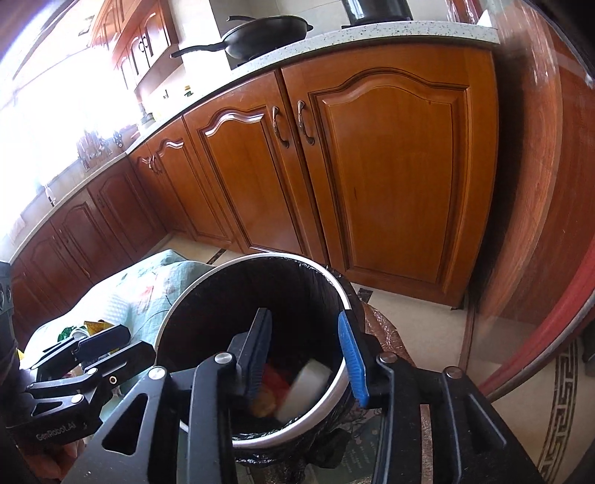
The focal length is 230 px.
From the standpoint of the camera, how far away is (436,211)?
47.1 centimetres

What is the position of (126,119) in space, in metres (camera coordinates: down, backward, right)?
(-1.290, -1.412, -1.667)

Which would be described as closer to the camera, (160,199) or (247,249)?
(247,249)

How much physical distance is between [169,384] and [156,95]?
2.365 metres

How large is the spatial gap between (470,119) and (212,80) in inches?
43.22

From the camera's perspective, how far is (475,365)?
0.431 m

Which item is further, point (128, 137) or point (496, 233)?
point (128, 137)

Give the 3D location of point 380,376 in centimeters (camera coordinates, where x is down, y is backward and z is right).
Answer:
(4.5, -7.4, 2.9)

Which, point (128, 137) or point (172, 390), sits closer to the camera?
point (172, 390)

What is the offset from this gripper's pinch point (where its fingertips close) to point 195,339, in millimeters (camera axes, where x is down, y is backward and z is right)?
(64, -112, -128)

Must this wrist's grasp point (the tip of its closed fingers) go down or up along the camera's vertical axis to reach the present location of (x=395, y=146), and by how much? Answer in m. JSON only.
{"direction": "up", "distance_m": 0.269}

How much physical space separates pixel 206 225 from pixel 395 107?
3.402 ft

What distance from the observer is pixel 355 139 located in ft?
1.513

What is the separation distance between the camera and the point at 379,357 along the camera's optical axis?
80 mm

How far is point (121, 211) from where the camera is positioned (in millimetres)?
1226

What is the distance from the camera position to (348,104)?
0.408 metres

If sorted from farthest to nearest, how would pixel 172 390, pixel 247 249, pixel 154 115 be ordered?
pixel 154 115
pixel 247 249
pixel 172 390

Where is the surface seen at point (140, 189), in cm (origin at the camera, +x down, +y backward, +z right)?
(-47.5, -130.7, -116.6)

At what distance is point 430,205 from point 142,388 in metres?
0.571

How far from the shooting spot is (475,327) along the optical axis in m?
0.531

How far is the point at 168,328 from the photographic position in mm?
214

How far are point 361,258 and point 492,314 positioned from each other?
45.0 centimetres

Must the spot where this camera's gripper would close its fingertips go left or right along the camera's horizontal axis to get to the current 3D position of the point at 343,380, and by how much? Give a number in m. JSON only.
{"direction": "right", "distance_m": 0.026}

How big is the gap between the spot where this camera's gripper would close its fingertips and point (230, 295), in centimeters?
16.9

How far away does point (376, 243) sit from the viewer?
2.101 ft

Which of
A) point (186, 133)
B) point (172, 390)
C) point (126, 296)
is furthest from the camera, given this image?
point (186, 133)

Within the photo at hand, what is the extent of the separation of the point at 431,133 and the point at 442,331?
0.580m
